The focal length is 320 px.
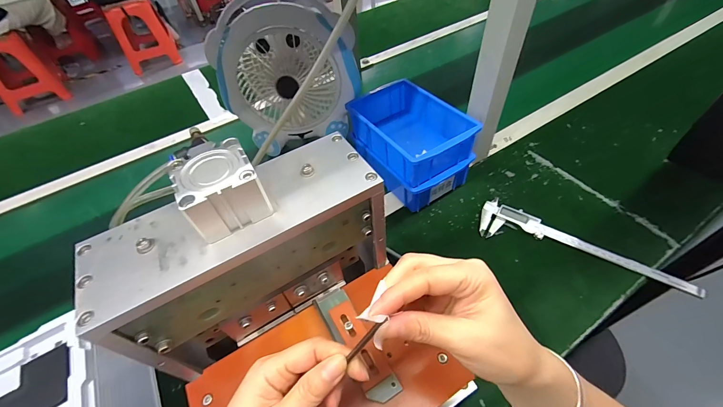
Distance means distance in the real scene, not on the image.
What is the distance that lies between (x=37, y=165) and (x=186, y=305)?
852 mm

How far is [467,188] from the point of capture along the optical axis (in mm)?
557

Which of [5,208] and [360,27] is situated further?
[360,27]

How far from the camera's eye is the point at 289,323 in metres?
0.322

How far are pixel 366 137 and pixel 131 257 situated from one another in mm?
389

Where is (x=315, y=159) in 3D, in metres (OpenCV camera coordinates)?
(-0.040, -0.038, 0.278)

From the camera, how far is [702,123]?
47.6cm

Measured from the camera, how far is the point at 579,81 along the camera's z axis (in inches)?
43.46

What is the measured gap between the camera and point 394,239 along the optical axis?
504 millimetres

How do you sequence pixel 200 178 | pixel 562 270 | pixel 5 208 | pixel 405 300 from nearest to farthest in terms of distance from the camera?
pixel 405 300 < pixel 200 178 < pixel 562 270 < pixel 5 208

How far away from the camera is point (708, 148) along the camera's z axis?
1.608ft

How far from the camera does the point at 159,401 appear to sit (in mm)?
381

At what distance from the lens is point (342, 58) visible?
547 millimetres

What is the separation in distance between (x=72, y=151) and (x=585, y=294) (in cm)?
112.1

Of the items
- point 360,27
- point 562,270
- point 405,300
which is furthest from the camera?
point 360,27

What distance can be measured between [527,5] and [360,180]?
0.336 meters

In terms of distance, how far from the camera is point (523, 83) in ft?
4.135

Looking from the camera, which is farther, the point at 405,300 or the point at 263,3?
the point at 263,3

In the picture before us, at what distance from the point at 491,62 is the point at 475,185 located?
0.661 feet

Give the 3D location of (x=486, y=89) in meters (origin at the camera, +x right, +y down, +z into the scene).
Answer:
(0.190, -0.173, 0.480)

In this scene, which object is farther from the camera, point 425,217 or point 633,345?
point 633,345

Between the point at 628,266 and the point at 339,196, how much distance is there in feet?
1.459

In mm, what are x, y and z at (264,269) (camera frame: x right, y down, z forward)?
(-79, 54, 256)
